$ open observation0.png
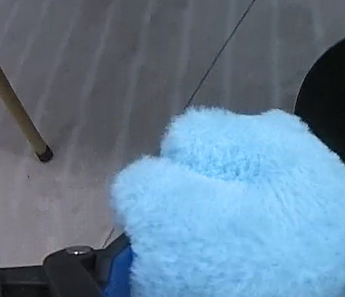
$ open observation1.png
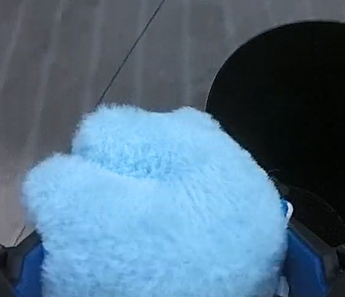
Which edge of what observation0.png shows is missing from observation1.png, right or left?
left
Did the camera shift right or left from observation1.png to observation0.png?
left
